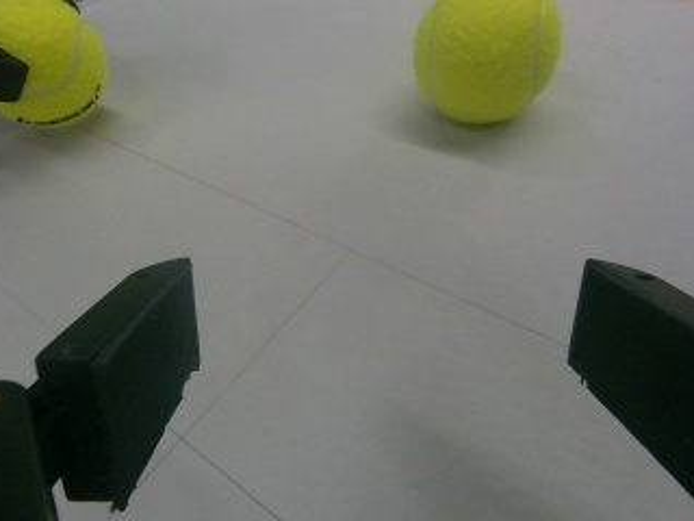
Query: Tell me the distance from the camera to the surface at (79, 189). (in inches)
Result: 9.2
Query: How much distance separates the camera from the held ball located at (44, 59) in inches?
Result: 8.7
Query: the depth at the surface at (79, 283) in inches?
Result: 7.5
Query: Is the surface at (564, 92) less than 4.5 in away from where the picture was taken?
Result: No
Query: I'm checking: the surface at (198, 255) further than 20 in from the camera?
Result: No
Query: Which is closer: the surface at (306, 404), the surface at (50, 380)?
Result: surface at (50, 380)
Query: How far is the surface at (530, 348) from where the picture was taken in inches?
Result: 6.2
